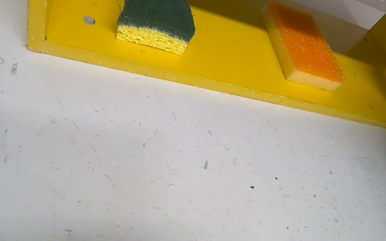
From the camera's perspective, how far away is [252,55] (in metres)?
0.344

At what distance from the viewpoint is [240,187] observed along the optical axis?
0.812 ft

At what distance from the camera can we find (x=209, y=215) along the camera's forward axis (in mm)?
222

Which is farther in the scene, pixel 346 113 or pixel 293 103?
pixel 346 113

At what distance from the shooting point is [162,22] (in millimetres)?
271

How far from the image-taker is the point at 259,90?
316 millimetres

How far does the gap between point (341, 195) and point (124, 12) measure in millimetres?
248

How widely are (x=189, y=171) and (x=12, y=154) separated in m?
0.121

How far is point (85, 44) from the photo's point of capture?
0.250 metres

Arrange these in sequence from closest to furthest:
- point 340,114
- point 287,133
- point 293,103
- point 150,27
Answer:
1. point 150,27
2. point 287,133
3. point 293,103
4. point 340,114

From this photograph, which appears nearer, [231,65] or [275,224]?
[275,224]

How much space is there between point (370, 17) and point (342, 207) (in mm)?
482

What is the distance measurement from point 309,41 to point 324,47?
2.1cm

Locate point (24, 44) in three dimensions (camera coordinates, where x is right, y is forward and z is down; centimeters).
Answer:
(-13.2, 23.9, -5.5)

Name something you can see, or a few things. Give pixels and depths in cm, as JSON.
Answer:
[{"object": "orange sponge", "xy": [304, 45], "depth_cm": 36.6}]

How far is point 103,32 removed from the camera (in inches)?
10.49

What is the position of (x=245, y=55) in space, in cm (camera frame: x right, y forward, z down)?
(5.5, 33.8, -6.4)

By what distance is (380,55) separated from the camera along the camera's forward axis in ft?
1.649
